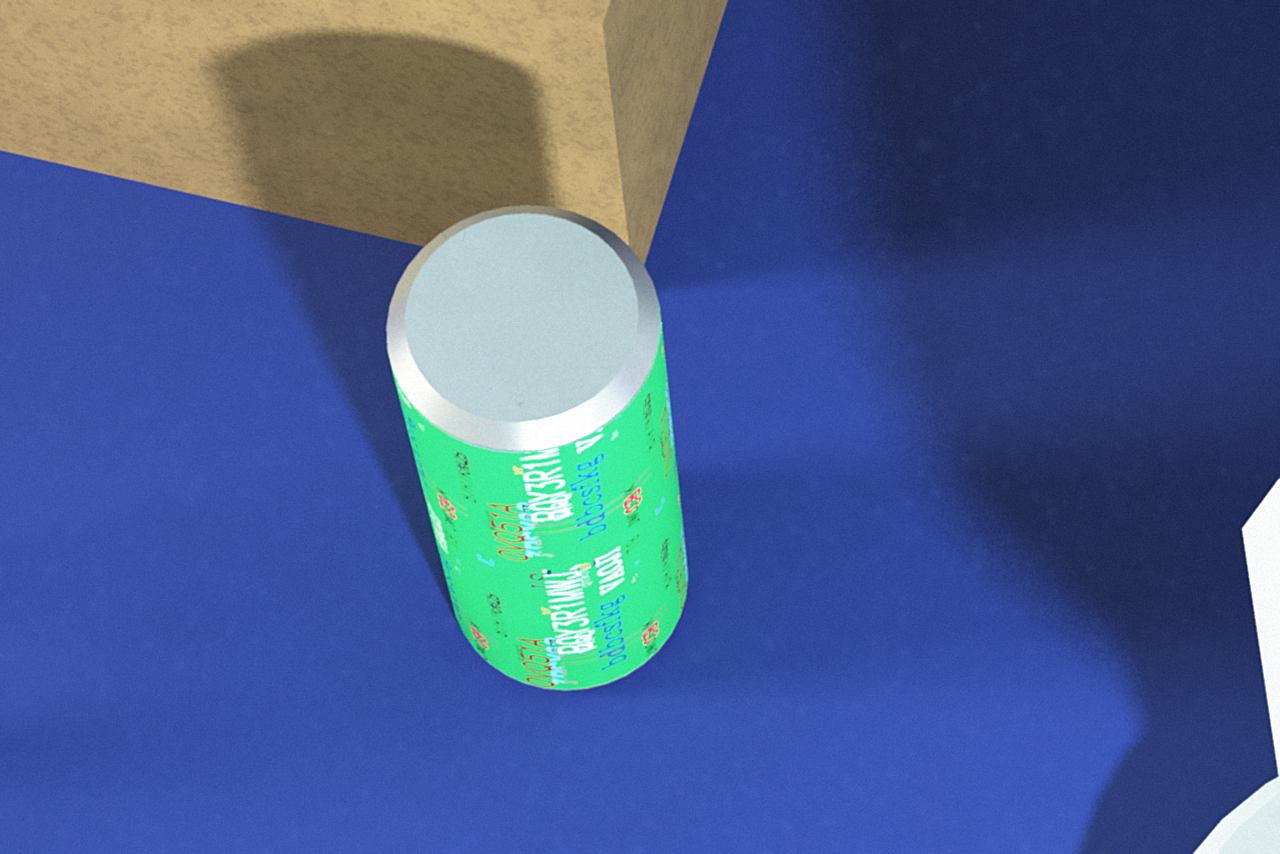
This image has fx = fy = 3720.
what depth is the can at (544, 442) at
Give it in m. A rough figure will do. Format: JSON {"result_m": 0.70}
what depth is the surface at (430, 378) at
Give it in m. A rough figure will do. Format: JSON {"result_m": 0.71}
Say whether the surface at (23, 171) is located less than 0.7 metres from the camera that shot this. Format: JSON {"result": false}
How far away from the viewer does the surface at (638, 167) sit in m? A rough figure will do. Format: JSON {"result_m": 0.83}
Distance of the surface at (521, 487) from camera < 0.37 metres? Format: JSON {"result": false}
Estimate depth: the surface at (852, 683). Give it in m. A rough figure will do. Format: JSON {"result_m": 0.82}
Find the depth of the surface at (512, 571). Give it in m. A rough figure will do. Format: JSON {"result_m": 0.76}
